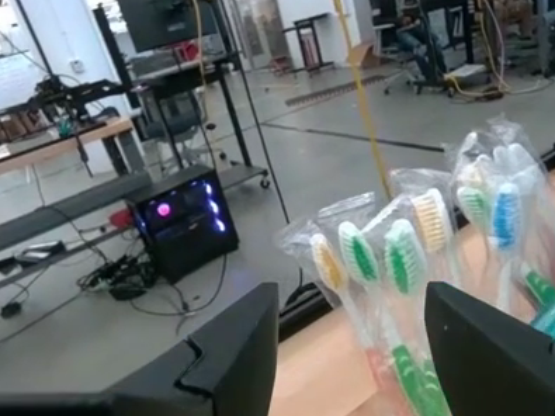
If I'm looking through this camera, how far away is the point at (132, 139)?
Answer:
2555 mm.
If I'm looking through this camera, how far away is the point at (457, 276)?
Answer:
212 mm.
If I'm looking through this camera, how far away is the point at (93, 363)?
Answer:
1959 mm.
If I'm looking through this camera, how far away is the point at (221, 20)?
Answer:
2919 mm.
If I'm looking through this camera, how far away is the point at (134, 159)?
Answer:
2576 mm.
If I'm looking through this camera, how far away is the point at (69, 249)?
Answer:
2572 mm.
